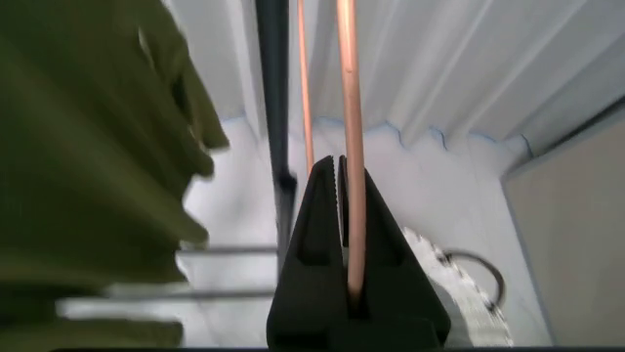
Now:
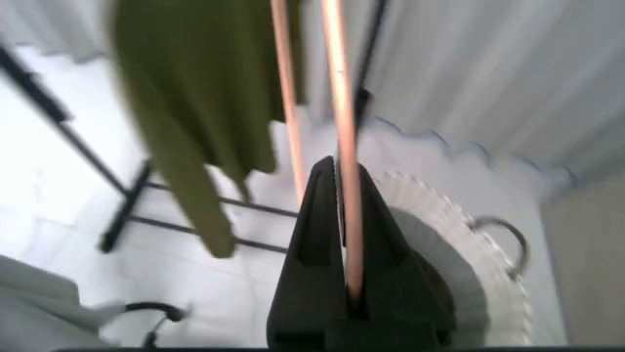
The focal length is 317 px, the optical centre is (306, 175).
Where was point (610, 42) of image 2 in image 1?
[557, 14]
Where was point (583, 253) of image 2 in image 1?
[548, 229]
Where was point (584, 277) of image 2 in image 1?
[552, 253]
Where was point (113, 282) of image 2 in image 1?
out of view
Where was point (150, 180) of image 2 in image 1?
hidden
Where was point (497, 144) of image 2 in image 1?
[452, 124]
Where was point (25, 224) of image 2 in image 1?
out of view
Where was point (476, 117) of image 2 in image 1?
[426, 104]
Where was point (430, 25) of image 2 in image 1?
[361, 18]
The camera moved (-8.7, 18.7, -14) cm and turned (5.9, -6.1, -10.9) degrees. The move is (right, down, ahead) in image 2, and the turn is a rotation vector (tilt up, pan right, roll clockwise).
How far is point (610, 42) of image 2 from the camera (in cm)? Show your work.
Same point in image 1: (557, 14)
Lens distortion: too large to triangulate
Depth by eye ≈ 89.9 cm
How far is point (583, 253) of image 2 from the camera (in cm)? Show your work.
Same point in image 1: (548, 229)
Lens distortion: too large to triangulate
Depth by eye ≈ 111.3 cm
